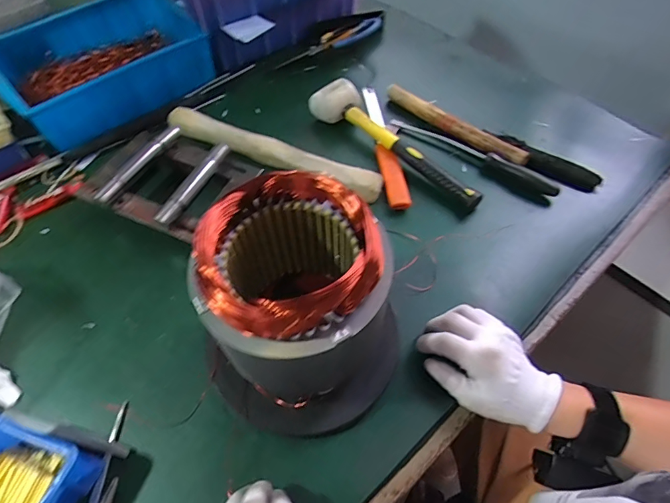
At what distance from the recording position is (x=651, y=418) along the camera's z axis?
14.43 inches

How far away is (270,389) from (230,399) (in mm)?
39

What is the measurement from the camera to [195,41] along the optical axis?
0.648m

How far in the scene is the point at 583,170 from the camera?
587 mm

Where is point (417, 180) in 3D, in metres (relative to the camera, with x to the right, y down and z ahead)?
(0.113, -0.097, 0.574)

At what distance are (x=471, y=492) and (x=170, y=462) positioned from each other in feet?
1.435

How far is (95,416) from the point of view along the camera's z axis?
1.311ft

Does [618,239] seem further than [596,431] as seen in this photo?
Yes

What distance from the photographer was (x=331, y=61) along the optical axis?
742mm

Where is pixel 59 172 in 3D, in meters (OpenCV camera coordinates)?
(-0.391, -0.112, 0.594)

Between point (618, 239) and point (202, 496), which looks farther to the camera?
point (618, 239)

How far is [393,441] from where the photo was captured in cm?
38.9

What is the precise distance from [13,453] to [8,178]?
40.3cm

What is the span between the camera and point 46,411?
1.323 ft

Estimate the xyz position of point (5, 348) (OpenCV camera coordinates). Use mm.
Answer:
(-352, 104, 447)

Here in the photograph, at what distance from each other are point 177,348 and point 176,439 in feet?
0.287

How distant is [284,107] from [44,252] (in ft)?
1.255

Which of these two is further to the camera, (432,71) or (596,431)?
(432,71)

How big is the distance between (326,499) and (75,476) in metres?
0.218

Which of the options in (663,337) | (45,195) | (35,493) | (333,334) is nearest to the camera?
(333,334)

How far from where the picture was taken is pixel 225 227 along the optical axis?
33.4cm

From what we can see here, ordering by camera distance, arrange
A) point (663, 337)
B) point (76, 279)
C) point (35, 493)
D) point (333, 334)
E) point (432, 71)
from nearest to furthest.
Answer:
point (333, 334) → point (35, 493) → point (76, 279) → point (663, 337) → point (432, 71)

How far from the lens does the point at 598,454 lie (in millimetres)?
371
